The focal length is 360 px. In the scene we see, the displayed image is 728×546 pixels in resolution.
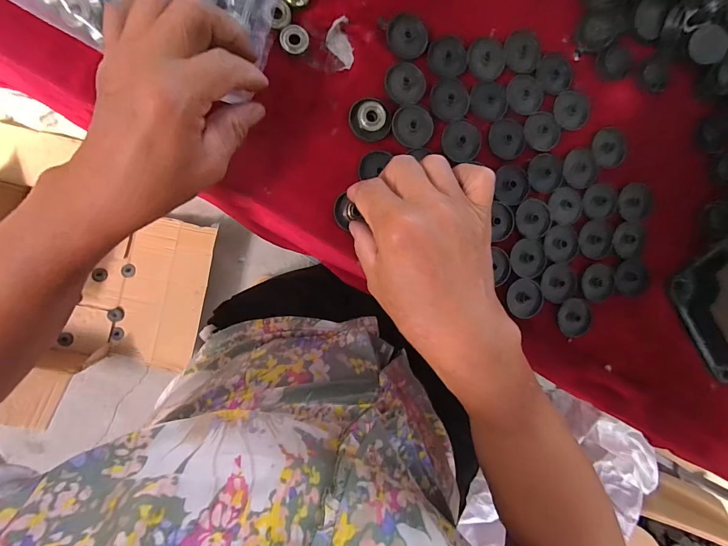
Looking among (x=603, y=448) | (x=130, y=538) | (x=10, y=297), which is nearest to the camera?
(x=130, y=538)

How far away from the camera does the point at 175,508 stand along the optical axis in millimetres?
182

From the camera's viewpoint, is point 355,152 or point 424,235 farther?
point 355,152

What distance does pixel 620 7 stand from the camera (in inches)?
11.98

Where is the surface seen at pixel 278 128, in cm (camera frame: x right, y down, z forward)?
(-6.3, -10.7, 26.6)

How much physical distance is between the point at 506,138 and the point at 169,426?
33.0 centimetres

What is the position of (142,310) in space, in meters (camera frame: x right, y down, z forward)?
(-0.534, 0.091, 0.868)

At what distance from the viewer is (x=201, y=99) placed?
191mm

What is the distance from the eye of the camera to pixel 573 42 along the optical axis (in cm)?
31.5

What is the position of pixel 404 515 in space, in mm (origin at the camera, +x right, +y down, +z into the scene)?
(26, 156, 230)

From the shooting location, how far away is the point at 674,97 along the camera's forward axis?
0.331 metres

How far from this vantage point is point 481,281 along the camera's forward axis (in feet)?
0.704

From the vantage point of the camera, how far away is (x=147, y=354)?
0.855 meters

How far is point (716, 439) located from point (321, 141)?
0.474 metres

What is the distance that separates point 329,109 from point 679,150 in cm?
32.5

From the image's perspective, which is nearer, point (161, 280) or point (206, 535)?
point (206, 535)

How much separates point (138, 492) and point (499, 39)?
1.318ft

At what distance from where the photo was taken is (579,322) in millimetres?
314

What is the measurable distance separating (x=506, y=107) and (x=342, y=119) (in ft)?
0.460

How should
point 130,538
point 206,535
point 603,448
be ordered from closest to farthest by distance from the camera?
1. point 130,538
2. point 206,535
3. point 603,448

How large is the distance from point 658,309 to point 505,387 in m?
0.223

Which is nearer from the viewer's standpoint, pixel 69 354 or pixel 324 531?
pixel 324 531

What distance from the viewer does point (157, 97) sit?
17.9 cm
